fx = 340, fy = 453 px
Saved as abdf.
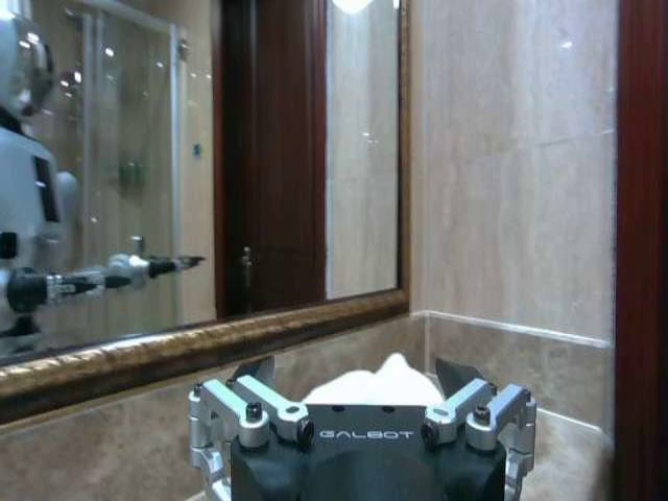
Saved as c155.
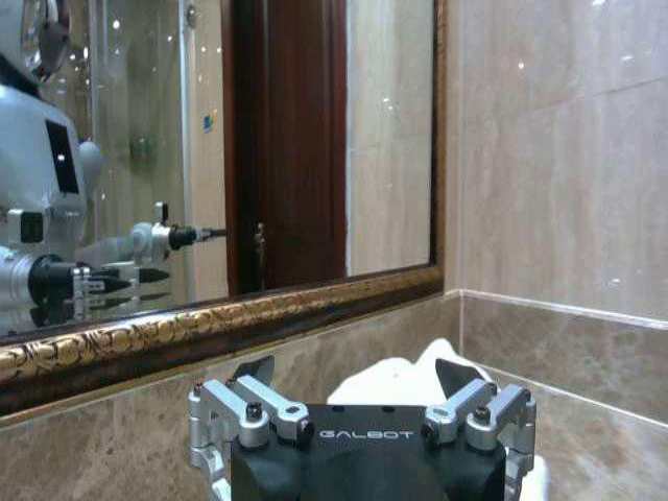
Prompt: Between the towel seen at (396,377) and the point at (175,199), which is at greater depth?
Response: The point at (175,199)

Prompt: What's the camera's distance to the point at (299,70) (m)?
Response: 1.313 m

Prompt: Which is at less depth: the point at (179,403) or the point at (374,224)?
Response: The point at (179,403)

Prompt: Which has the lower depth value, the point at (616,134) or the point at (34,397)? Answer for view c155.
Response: The point at (34,397)

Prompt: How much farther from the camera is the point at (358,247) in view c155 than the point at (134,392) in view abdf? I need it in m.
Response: 0.596 m

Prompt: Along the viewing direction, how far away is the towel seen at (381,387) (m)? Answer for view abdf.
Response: 0.504 m

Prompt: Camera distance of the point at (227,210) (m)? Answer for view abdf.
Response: 1.586 m

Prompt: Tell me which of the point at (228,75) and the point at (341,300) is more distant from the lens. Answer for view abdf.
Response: The point at (228,75)

